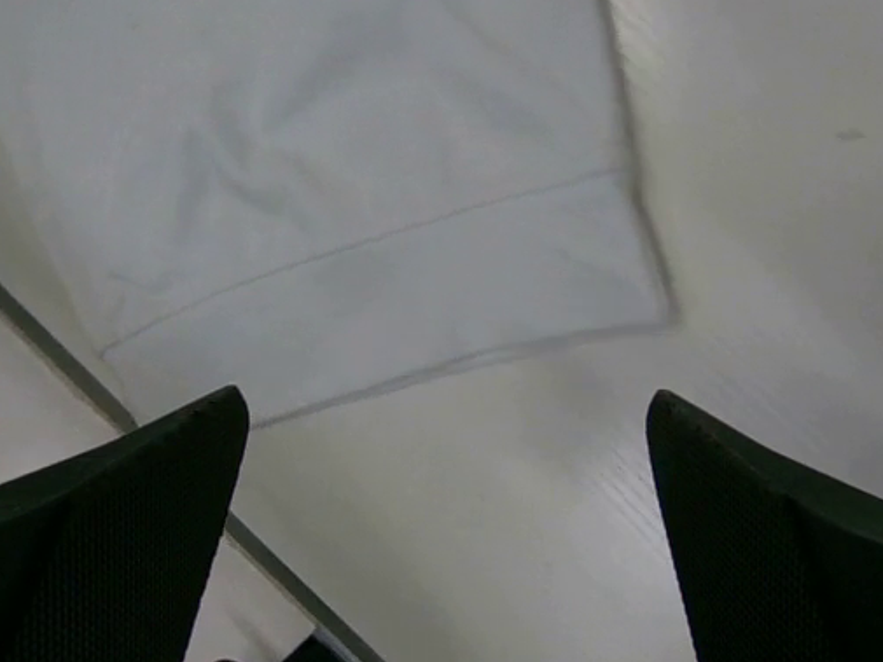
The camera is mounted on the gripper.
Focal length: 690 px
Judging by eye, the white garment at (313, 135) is 12.0 inches from the camera.
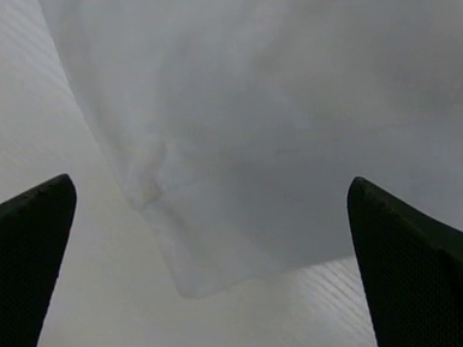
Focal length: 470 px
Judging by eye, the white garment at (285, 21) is 8.8 inches from the camera.
